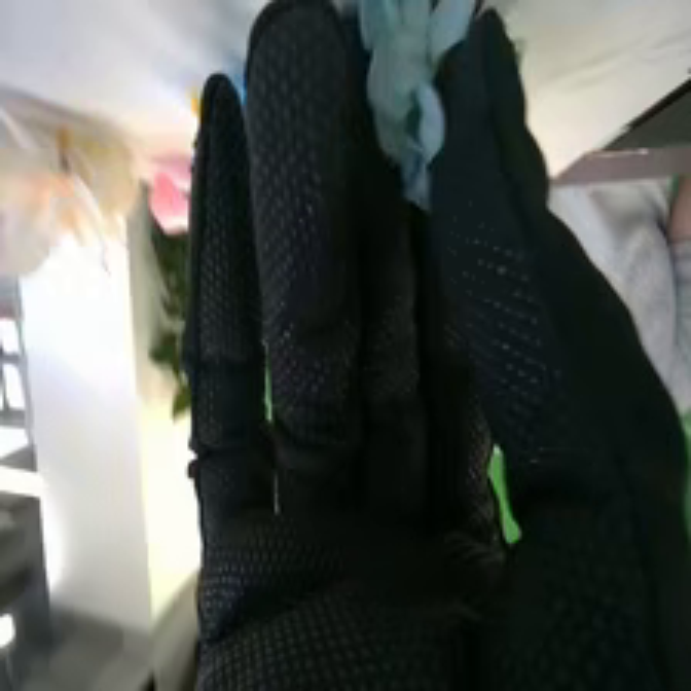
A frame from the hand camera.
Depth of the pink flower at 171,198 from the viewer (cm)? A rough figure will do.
21 cm
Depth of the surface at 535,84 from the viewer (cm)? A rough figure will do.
13 cm
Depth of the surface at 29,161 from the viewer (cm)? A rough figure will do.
14 cm
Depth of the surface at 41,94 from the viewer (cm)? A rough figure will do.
13 cm
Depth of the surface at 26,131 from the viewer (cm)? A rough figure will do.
13 cm
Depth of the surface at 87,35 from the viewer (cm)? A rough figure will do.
11 cm
